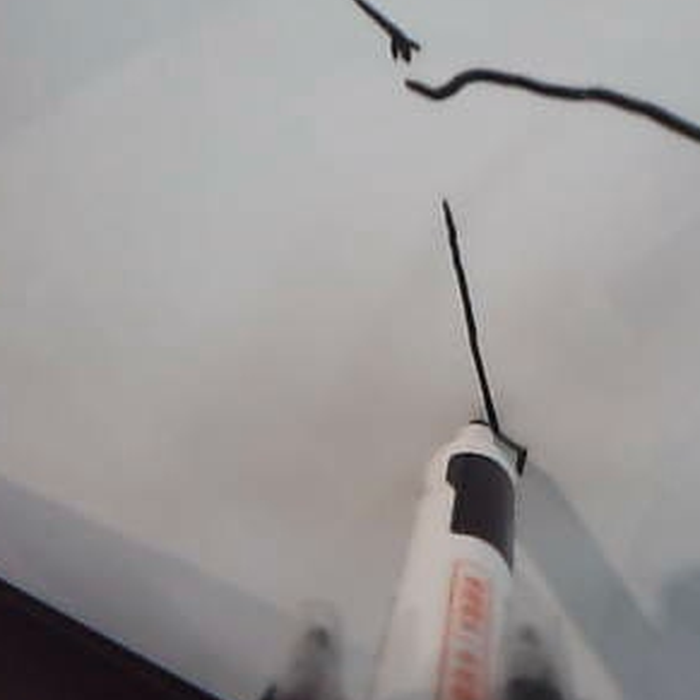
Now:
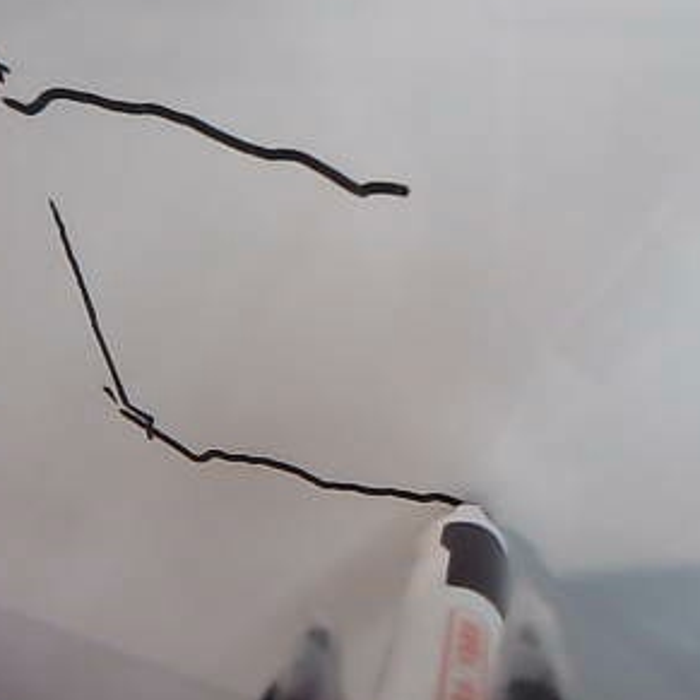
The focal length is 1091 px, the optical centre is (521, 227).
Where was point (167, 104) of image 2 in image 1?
[619, 91]
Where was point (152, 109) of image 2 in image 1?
[599, 96]
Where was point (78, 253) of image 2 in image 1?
[466, 264]
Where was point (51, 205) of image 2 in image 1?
[444, 207]
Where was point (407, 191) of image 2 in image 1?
out of view
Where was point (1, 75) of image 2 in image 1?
[408, 53]
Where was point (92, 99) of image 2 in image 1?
[522, 83]
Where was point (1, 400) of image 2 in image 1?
[343, 415]
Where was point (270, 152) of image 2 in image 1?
out of view
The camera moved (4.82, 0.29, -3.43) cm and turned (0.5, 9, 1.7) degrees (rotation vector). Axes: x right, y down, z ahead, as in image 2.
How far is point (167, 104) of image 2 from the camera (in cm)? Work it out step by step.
Same point in image 1: (619, 91)
Lens distortion: small
With the camera's turn undone = (619, 91) rotated by (-0.5, -9, -1.7) degrees = (443, 101)
Parallax in x = 443 - 167 = 276 px
Pixels from centre = 443 - 521 = -78 px
Depth = (focal length * move right - pixels from centre * move ahead) / parallax = (1091 * 4.82 - (-78) * (-3.43)) / 276 = (5258.62 - 267.54) / 276 = 4991.08 / 276 = 18.1 cm
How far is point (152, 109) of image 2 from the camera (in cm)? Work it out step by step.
Same point in image 1: (599, 96)
Lens distortion: small
With the camera's turn undone = (599, 96) rotated by (-0.5, -9, -1.7) degrees = (424, 106)
Parallax in x = 424 - 152 = 272 px
Pixels from centre = 424 - 521 = -97 px
Depth = (focal length * move right - pixels from centre * move ahead) / parallax = (1091 * 4.82 - (-97) * (-3.43)) / 272 = (5258.62 - 332.71) / 272 = 4925.91 / 272 = 18.1 cm
